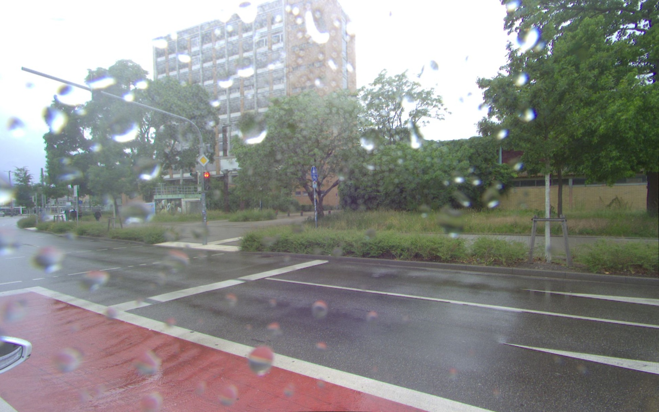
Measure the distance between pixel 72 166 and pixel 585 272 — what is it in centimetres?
4921

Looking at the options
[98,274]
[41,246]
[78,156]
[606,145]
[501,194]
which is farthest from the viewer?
[78,156]

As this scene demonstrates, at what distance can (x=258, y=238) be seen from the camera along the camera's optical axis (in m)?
12.3

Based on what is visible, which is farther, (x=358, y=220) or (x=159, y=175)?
(x=159, y=175)

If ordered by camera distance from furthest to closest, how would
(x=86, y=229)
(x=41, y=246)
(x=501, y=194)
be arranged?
(x=501, y=194), (x=86, y=229), (x=41, y=246)

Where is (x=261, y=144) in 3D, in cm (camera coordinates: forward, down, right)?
(1722, -334, -351)

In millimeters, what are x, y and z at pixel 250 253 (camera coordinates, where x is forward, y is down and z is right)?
(12185, 1426, -2880)

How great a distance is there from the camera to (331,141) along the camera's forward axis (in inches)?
759

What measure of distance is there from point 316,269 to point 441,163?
1466 cm

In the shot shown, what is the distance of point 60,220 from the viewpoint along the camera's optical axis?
2807 centimetres

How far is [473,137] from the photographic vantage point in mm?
25993

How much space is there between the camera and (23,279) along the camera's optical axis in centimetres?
789

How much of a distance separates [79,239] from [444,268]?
66.7 feet

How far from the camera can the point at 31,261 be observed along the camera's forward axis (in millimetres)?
10933

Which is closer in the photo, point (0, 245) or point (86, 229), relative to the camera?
point (0, 245)

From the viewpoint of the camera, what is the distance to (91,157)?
41811 millimetres

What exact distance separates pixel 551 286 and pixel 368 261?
452 cm

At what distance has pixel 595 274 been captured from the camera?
7.21 m

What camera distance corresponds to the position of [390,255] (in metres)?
9.97

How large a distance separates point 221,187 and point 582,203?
4140 centimetres

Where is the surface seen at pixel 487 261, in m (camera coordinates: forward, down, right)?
(8.47, 1.18, 3.95)

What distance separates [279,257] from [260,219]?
19031mm

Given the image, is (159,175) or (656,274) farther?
(159,175)
